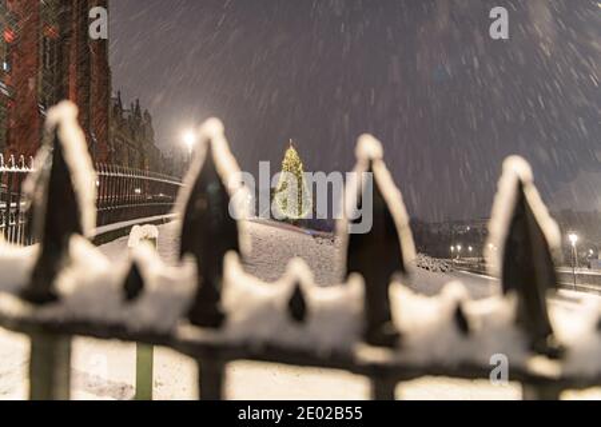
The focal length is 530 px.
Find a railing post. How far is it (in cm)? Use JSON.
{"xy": [55, 250], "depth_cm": 51.2}
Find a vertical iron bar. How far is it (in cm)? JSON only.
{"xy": [50, 367], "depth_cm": 50.9}
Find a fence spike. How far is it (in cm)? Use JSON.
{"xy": [379, 243], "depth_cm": 49.1}
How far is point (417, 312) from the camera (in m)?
0.491
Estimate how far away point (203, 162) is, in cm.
50.4
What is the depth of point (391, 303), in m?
0.489
